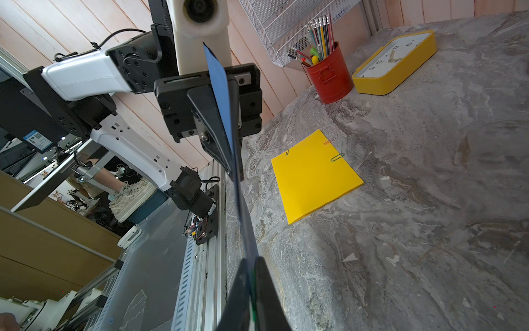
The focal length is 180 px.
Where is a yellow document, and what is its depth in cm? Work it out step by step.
Position in the image: (315, 175)
Endpoints: (279, 190), (341, 156)
Size in the image = sqrt((341 - 279)^2 + (190 - 156)^2) = 71 px
Actual size ≈ 15.2 cm
Depth = focal length * actual size / size in the image = 180 * 15.2 / 71 = 38.5 cm
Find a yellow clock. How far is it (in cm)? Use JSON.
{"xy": [399, 58], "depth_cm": 39.6}
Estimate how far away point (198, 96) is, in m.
0.15
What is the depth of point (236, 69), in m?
0.16
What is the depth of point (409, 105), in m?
0.36
